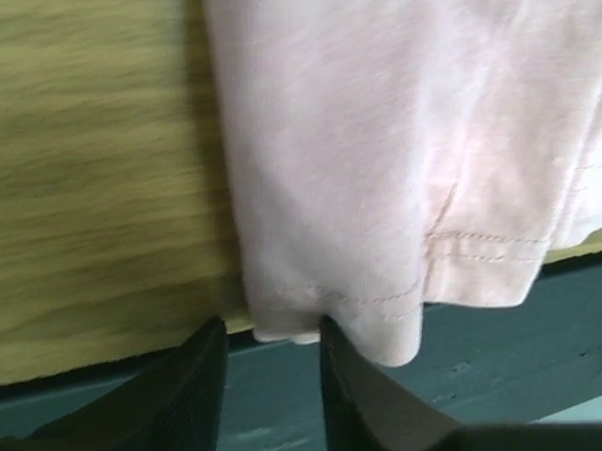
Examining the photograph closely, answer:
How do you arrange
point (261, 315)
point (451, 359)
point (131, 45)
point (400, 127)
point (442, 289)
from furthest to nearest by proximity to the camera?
point (451, 359) → point (442, 289) → point (261, 315) → point (400, 127) → point (131, 45)

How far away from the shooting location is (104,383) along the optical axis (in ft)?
0.46

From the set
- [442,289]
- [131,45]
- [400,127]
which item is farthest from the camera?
[442,289]

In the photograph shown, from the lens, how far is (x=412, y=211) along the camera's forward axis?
12.5cm

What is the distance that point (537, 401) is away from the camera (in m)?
0.29

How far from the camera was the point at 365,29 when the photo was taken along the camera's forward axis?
10.2 cm

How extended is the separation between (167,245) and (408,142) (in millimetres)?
59

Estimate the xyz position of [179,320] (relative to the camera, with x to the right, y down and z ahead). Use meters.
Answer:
(-0.032, 0.025, 0.139)

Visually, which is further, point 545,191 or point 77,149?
point 545,191

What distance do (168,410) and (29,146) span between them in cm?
5.4

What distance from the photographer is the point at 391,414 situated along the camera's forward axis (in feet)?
0.26

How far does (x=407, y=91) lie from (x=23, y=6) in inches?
2.77

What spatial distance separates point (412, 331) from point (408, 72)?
6.9 cm

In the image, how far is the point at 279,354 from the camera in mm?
166

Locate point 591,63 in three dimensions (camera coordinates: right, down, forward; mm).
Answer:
(68, -38, 128)

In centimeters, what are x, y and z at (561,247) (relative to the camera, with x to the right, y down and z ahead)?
(8.7, 0.7, 18.0)

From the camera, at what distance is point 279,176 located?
0.11m

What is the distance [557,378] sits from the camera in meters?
0.28

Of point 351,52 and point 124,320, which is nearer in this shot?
point 351,52

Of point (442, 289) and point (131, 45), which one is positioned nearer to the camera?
point (131, 45)

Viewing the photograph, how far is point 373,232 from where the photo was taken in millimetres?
123

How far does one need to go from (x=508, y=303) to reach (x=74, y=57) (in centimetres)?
13.6

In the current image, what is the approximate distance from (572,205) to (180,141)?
0.11m
